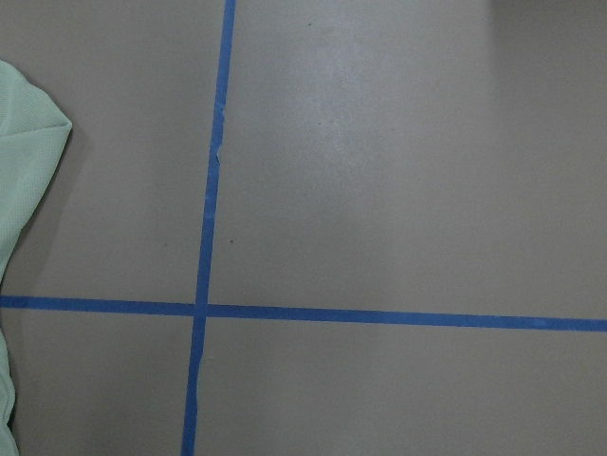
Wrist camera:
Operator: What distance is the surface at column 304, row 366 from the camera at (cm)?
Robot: 35.1
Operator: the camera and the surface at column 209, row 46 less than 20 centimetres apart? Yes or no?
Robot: No.
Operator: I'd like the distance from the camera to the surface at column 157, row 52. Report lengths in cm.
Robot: 39.7
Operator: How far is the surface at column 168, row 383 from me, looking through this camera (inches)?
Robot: 13.6
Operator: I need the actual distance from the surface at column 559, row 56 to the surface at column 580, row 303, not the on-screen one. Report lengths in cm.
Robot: 23.0
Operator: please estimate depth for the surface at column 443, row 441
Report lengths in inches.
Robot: 13.6
